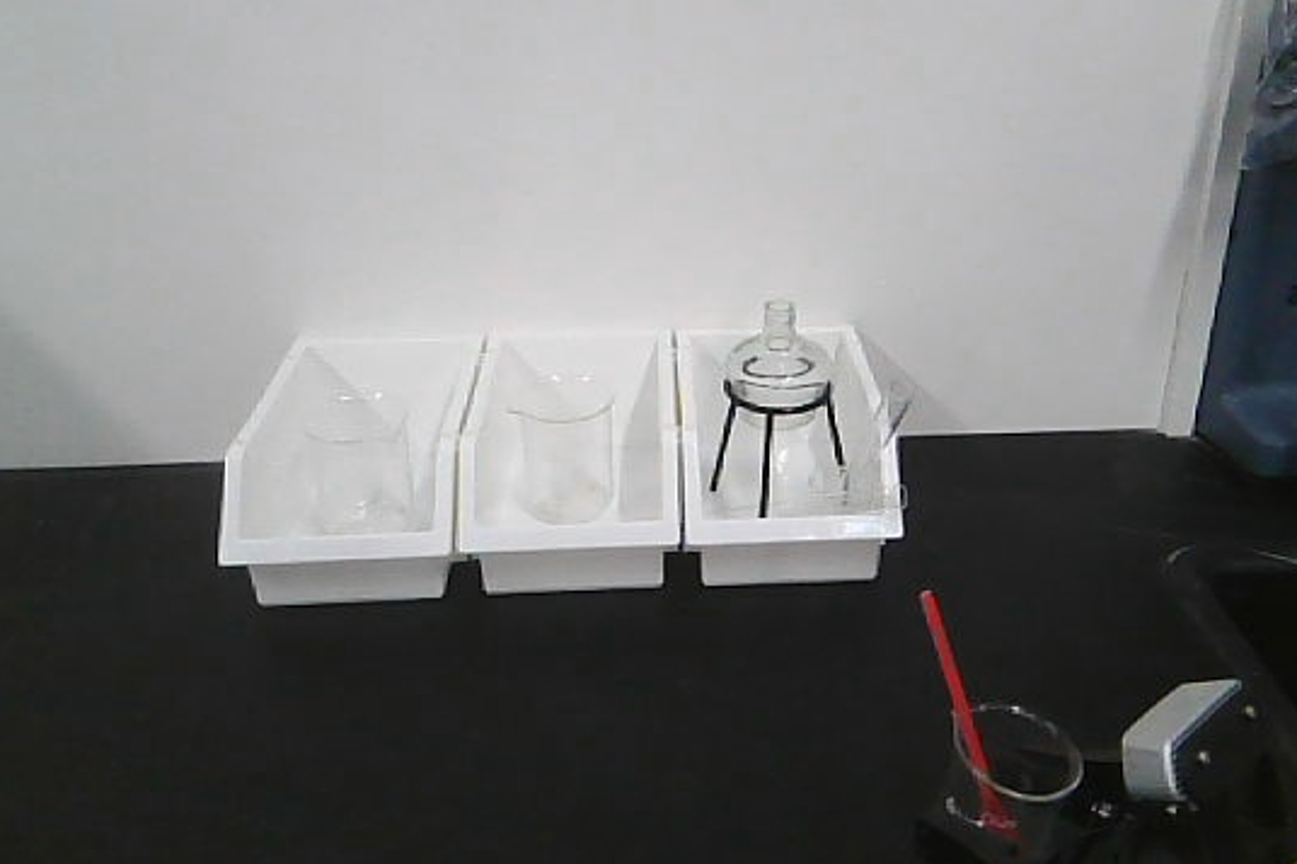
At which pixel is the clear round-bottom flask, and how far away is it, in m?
(775, 381), 0.902 m
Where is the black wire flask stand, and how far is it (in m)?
(765, 444), 1.037 m
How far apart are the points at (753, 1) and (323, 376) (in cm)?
46.7
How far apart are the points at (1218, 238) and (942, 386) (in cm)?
26.3
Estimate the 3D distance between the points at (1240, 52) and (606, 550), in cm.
63.1
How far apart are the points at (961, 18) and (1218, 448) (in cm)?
43.8
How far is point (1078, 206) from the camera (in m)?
1.000
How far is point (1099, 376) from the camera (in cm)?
106.4
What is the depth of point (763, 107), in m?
0.945
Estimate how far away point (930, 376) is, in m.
1.050
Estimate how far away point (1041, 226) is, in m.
1.001
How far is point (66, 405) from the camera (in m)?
1.007
